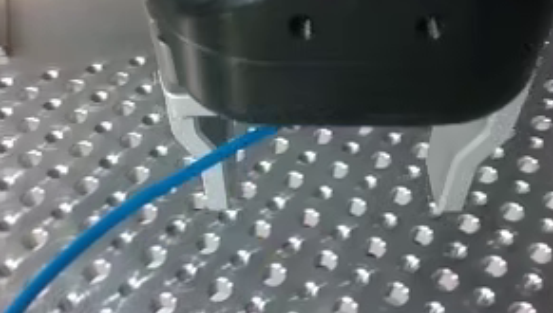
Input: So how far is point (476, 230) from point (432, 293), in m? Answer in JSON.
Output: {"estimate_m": 0.036}
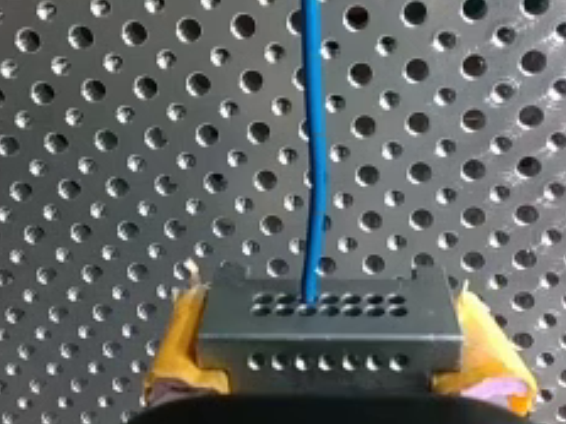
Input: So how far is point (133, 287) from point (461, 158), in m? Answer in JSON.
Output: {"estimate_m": 0.149}
